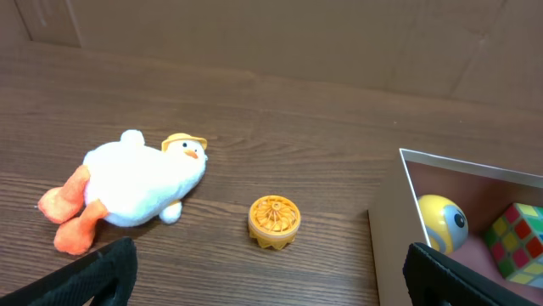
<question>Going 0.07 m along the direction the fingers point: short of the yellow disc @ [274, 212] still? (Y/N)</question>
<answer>Y</answer>
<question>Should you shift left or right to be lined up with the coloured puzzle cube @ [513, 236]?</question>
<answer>Right</answer>
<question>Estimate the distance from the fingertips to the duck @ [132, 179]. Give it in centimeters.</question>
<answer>18.5 cm</answer>
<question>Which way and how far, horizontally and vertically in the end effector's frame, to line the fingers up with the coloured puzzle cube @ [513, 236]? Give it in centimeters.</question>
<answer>Right by 23.9 cm and down by 12.0 cm</answer>
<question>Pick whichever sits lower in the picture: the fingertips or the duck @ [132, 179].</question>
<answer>The fingertips</answer>
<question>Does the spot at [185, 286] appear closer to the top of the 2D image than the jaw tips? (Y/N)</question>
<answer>N</answer>
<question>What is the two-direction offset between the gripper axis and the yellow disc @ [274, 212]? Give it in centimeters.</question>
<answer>Right by 0.2 cm and down by 10.2 cm</answer>
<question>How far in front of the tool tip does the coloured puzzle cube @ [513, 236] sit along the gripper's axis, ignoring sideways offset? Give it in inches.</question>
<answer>5.4 in</answer>
